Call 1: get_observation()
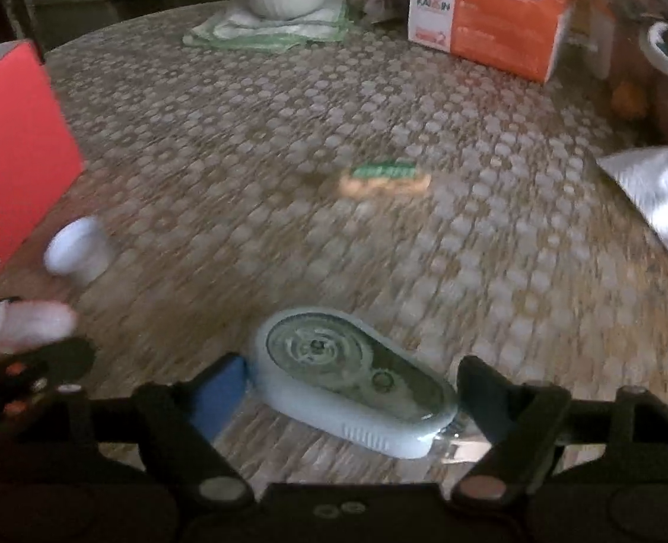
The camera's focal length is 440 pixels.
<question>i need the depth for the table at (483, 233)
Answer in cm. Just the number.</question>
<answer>22.0</answer>
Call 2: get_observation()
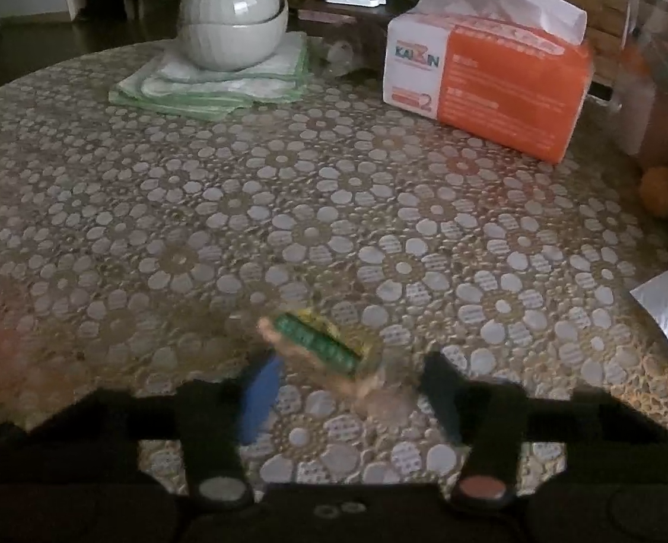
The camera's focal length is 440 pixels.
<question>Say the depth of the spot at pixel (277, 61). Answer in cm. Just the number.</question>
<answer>32.4</answer>
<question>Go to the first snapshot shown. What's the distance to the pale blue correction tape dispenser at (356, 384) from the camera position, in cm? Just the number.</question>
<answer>13.4</answer>
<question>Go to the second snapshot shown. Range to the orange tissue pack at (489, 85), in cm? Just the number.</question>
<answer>23.9</answer>
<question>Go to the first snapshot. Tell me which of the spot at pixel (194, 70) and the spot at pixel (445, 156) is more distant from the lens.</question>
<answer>spot at pixel (194, 70)</answer>
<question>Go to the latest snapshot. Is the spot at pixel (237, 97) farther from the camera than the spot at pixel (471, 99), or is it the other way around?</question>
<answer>spot at pixel (237, 97)</answer>
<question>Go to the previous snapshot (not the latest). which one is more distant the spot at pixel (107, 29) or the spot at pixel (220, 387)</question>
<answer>spot at pixel (107, 29)</answer>
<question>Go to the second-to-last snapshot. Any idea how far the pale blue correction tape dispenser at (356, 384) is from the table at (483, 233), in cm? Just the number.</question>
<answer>12.4</answer>
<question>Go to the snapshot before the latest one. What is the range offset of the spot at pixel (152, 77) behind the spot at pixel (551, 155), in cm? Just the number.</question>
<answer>10.3</answer>
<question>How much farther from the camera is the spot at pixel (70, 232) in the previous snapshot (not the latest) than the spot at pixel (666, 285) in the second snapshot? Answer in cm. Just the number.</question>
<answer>4.7</answer>
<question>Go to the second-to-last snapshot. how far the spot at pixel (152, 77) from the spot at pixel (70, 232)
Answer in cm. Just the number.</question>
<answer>20.7</answer>
